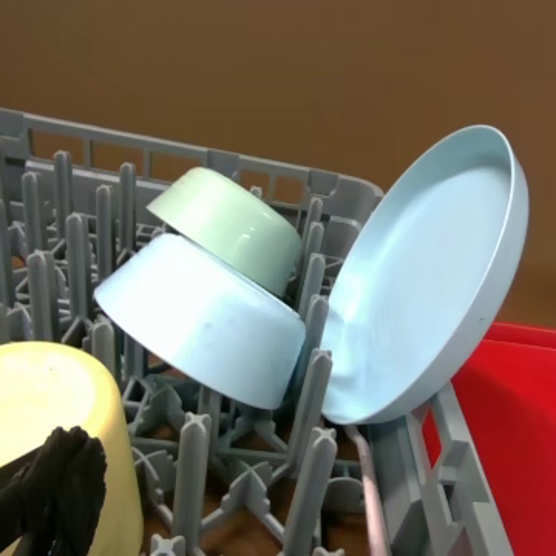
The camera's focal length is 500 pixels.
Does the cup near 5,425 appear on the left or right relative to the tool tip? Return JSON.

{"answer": "left"}

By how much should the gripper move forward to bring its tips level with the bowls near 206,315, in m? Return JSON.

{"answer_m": 0.128}

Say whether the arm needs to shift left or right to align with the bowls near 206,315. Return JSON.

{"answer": "left"}

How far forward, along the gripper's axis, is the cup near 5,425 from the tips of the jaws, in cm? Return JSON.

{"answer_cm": 3.8}

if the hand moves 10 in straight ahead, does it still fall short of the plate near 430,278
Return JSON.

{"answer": false}

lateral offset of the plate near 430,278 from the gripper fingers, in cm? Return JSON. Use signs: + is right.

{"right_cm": 5.1}

